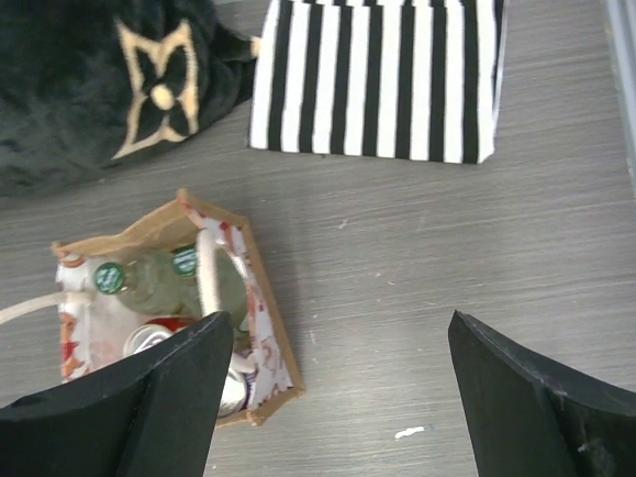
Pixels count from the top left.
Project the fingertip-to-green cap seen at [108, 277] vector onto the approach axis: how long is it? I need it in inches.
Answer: 5.4
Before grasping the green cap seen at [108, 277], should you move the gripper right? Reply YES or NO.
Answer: NO
